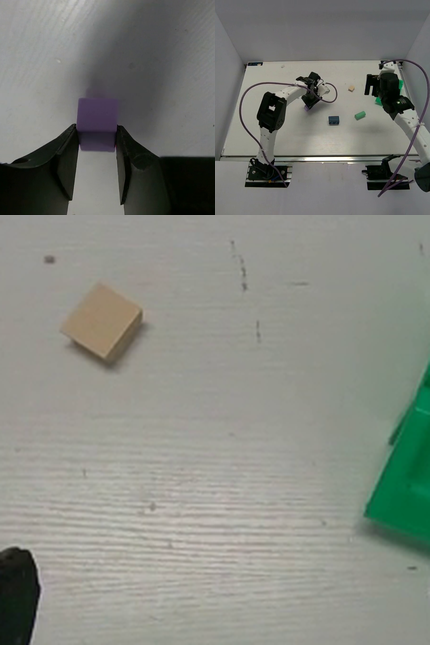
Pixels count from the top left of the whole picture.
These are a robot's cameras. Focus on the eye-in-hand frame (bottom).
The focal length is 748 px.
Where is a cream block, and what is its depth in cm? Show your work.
Position in the image: (101, 322)
Opposite edges: (85, 351), (122, 295)
Apparent span = √((122 − 85)² + (351 − 295)²) = 67 px
True span ≈ 3.7 cm
Depth = focal length × true span ÷ apparent span = 748 × 3.7 ÷ 67 = 41.3 cm
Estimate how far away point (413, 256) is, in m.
0.44
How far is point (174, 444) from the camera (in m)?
0.41
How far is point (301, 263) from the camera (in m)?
0.43
